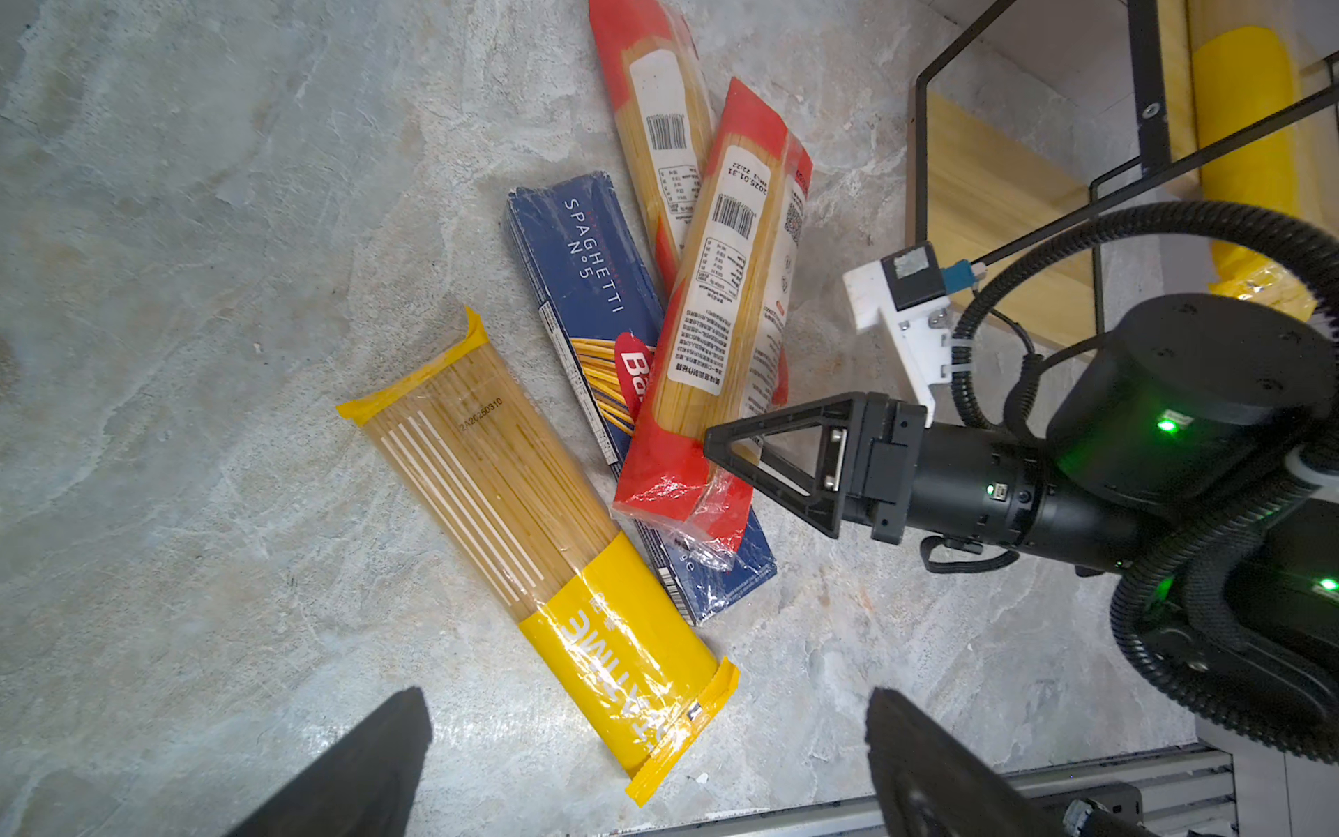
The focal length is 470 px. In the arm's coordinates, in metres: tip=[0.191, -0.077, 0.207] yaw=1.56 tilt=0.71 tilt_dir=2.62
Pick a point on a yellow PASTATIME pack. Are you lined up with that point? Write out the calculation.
Yellow PASTATIME pack: pixel (520, 521)
Spot straight below the gripper: (525, 577)
Error right in the picture ≈ -0.004 m
Error up in the picture ≈ 0.029 m
Picture right, in the arm's axes = (cos(yaw), sin(yaw)) = (cos(1.56), sin(1.56)) = (0.011, 1.000)
Picture up, in the arm's axes = (-sin(yaw), cos(yaw)) = (-1.000, 0.011)
Move = error right × picture right + error up × picture up = -0.004 × (0.011, 1.000) + 0.029 × (-1.000, 0.011) = (-0.029, -0.004) m
New position = tip + move = (0.191, -0.077) + (-0.029, -0.004) = (0.162, -0.081) m
Distance to move = √((-0.029)² + (-0.004)²) = 0.029 m
Lined up (within 0.02 m)? 0.029 ≥ 0.02, so no
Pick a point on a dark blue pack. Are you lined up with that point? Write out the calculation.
Dark blue pack: pixel (579, 276)
Spot straight below the gripper: (525, 577)
Error right in the picture ≈ 0.024 m
Error up in the picture ≈ 0.165 m
Picture right, in the arm's axes = (cos(yaw), sin(yaw)) = (cos(1.56), sin(1.56)) = (0.011, 1.000)
Picture up, in the arm's axes = (-sin(yaw), cos(yaw)) = (-1.000, 0.011)
Move = error right × picture right + error up × picture up = 0.024 × (0.011, 1.000) + 0.165 × (-1.000, 0.011) = (-0.165, 0.026) m
New position = tip + move = (0.191, -0.077) + (-0.165, 0.026) = (0.026, -0.051) m
Distance to move = √((-0.165)² + 0.026²) = 0.167 m
Lined up (within 0.02 m)? 0.167 ≥ 0.02, so no
